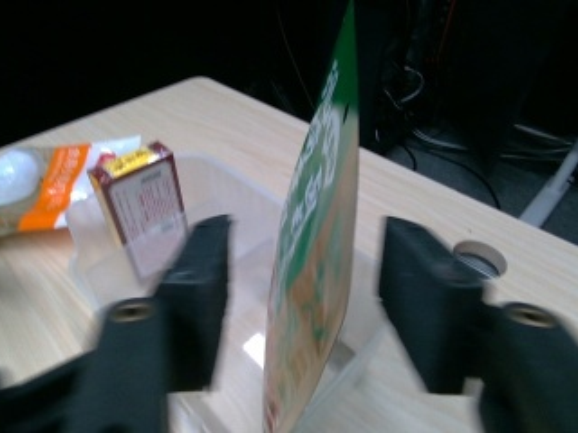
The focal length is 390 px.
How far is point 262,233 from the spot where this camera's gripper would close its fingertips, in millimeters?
233

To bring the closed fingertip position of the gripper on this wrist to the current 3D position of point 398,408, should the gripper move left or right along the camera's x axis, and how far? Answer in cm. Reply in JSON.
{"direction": "right", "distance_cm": 7.4}

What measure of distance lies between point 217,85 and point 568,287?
0.569 meters

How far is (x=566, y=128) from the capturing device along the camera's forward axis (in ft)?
6.269

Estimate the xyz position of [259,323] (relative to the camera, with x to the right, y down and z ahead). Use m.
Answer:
(-0.025, 0.090, 0.326)

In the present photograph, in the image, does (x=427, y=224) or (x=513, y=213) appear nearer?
(x=427, y=224)

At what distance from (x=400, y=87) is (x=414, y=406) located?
5.213ft

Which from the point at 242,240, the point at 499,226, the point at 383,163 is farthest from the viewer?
the point at 383,163

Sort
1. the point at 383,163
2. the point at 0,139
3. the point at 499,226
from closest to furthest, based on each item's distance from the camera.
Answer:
1. the point at 499,226
2. the point at 383,163
3. the point at 0,139

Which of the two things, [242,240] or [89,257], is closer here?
[89,257]

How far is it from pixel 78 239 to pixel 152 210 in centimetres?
6.6

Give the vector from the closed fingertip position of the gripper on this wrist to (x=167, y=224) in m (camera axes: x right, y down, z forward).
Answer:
(-0.105, 0.000, 0.213)

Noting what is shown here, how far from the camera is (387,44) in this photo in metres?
1.367

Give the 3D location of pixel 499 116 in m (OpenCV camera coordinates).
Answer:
(0.783, -0.375, 1.505)

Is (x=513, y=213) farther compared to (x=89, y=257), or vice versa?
(x=513, y=213)

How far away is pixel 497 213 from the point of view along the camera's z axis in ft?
1.445

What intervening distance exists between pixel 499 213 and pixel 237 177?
0.296 metres

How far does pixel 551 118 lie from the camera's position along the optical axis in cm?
193.0

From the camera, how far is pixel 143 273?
33.6 cm

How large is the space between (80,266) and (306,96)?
1.397 meters

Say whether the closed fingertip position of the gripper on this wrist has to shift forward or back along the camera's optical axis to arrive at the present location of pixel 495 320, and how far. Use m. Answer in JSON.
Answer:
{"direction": "back", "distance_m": 0.046}

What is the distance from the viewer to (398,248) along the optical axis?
91 millimetres

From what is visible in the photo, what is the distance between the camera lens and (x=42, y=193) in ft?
1.319

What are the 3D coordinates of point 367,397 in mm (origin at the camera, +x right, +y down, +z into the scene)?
(56, 131, 286)

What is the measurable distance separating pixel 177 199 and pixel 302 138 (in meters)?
0.272

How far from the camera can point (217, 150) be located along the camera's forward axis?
20.58 inches

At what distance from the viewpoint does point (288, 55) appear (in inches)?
59.12
